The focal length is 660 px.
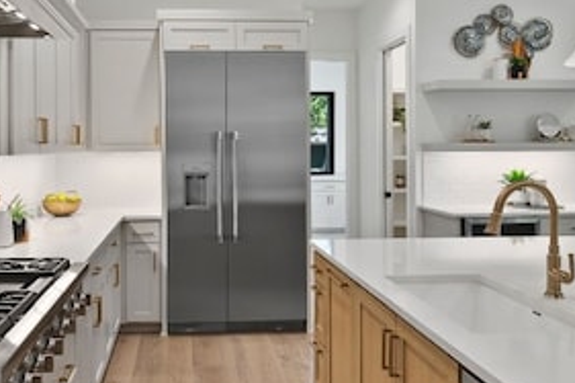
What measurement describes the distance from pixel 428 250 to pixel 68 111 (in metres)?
2.48

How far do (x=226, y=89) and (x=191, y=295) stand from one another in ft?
4.96

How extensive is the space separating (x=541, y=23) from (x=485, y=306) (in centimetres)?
409

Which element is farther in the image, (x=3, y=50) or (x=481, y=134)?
(x=481, y=134)

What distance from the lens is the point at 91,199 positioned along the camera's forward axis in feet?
17.0

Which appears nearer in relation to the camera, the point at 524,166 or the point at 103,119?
the point at 103,119

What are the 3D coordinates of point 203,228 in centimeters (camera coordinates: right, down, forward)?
(-62, 26, 471)

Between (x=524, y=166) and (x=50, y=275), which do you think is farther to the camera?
(x=524, y=166)

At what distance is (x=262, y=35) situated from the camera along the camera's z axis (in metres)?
4.71

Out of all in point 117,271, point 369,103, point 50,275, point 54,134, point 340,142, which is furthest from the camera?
point 340,142

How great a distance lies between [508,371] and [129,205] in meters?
4.18

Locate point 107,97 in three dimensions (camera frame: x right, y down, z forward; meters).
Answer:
(-1.35, -0.71, 4.77)

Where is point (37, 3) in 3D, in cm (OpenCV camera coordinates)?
(-79, -60, 198)

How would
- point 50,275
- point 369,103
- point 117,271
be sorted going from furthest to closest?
point 369,103, point 117,271, point 50,275

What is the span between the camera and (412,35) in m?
5.67

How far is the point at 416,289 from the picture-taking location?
8.19ft

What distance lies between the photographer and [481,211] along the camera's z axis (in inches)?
205

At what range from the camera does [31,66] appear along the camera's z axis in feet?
10.3

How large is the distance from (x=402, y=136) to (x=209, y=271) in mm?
2637

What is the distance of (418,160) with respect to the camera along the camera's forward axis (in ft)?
18.8

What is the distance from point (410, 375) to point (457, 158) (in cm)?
408

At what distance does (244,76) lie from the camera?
4699mm

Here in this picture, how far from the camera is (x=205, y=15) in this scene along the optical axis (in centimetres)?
460
